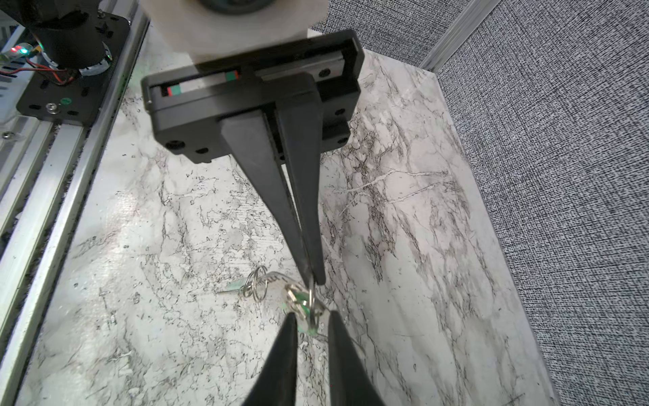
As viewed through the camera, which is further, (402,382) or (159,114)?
(402,382)

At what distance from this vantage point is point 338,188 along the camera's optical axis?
394 mm

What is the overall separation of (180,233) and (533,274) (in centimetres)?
64.2

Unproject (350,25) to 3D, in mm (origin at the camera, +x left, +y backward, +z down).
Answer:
(-98, -622, -432)

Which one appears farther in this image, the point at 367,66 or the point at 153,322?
the point at 367,66

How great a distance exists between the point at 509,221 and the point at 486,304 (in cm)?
20.4

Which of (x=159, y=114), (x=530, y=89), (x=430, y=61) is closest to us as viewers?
(x=159, y=114)

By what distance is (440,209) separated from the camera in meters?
0.462

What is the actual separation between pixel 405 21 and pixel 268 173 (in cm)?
73.4

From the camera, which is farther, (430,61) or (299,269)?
(430,61)

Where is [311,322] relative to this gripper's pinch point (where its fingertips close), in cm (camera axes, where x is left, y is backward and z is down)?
(0.0, -1.6, 0.8)

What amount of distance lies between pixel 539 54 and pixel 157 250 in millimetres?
775

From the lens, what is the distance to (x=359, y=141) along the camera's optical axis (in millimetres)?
460

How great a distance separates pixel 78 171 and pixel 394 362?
0.464 metres

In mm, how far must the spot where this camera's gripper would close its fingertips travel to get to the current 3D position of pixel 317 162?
64

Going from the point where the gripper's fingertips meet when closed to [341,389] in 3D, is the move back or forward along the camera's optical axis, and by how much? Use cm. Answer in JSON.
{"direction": "back", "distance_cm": 3.5}

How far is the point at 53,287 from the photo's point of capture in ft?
0.756

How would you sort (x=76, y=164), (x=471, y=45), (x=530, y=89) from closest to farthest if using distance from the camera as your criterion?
(x=76, y=164)
(x=530, y=89)
(x=471, y=45)

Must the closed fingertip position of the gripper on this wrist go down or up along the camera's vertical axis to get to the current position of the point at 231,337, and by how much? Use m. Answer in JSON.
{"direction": "down", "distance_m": 0.103}

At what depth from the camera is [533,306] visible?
17.77 inches

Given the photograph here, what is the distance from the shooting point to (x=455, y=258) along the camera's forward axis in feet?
1.395

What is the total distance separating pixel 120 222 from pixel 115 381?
15.0cm

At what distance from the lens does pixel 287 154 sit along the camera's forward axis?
0.322 ft

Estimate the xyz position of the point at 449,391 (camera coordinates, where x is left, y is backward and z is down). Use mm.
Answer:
(-192, -323, 262)

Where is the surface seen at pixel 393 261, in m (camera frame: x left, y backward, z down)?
(-0.130, -0.376, 0.104)

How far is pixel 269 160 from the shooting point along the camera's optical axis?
0.096 metres

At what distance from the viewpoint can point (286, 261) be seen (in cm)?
31.5
